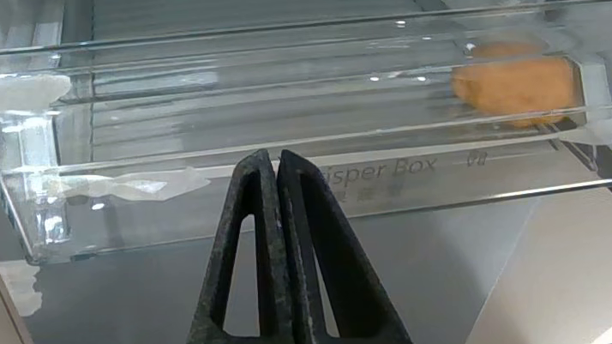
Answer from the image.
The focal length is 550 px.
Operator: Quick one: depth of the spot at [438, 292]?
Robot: 0.768 meters
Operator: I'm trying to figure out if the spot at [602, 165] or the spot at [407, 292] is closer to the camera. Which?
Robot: The spot at [602, 165]
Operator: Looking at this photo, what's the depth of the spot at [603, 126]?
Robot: 0.404 meters
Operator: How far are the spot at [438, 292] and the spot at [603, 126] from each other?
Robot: 0.413 meters
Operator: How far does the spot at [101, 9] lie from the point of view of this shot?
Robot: 0.597 meters
